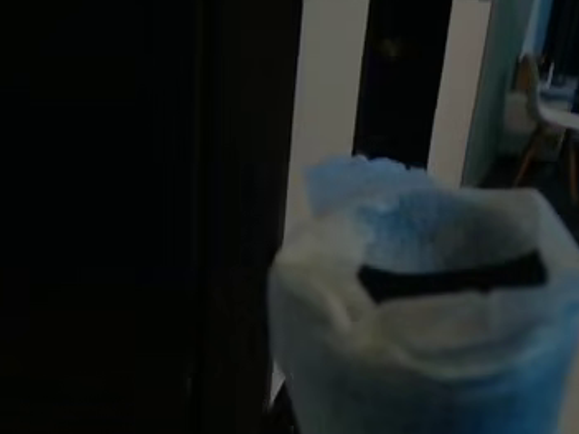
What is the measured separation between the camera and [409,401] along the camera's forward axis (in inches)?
4.63

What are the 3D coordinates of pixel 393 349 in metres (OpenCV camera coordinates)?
(0.019, 0.024, 0.118)

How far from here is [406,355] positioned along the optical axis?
117mm

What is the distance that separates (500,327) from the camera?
104 mm

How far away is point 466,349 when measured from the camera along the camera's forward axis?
0.372 feet

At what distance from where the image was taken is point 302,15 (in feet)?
3.093

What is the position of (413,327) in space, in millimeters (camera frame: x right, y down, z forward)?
(22, 20, 119)

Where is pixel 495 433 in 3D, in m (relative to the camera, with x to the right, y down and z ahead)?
(0.035, 0.036, 0.109)

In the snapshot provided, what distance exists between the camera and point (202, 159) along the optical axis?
1037mm

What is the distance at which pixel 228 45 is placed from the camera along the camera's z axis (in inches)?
38.33

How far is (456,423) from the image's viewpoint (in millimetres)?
115

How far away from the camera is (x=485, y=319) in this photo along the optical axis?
0.112 m
